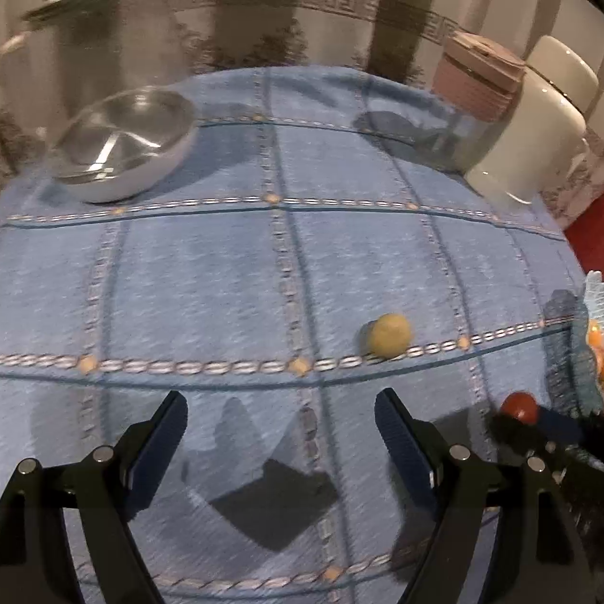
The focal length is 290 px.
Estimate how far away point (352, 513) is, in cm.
13.5
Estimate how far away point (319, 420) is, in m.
0.157
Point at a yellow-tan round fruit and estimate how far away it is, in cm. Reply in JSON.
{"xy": [389, 334], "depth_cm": 16.1}
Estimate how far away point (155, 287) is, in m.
0.175
